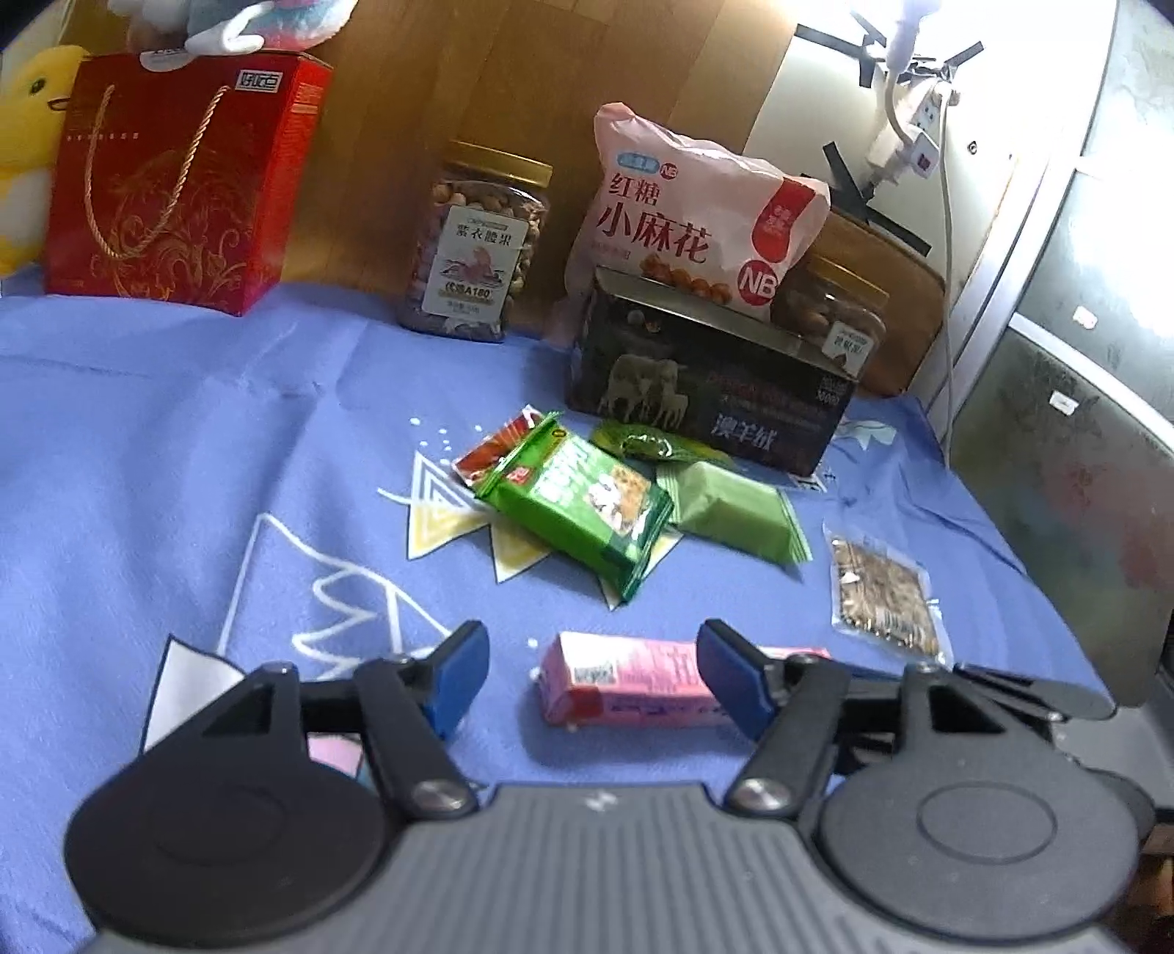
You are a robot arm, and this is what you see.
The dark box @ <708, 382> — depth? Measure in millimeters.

362 mm

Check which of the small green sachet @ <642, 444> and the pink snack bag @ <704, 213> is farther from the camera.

The pink snack bag

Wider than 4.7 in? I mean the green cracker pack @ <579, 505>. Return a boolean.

False

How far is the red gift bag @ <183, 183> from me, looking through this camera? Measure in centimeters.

24.2 cm

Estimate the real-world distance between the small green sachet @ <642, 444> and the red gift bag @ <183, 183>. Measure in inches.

14.4 in

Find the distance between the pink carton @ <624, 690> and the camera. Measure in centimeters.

15.7 cm

